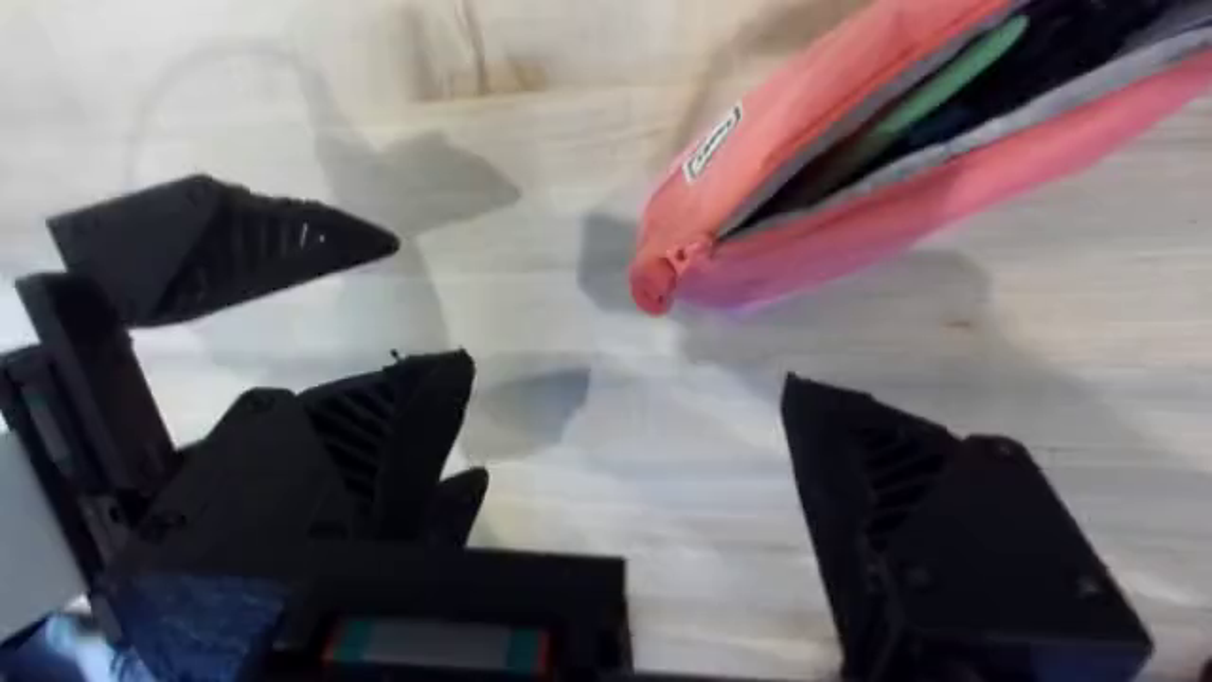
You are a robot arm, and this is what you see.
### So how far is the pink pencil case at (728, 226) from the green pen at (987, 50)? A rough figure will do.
Estimated: 103 millimetres.

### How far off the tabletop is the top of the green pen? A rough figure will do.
Its top is 67 millimetres up.

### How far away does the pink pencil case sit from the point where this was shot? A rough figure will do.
Somewhere near 260 millimetres.

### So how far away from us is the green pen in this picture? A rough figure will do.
Roughly 233 millimetres from the viewpoint.

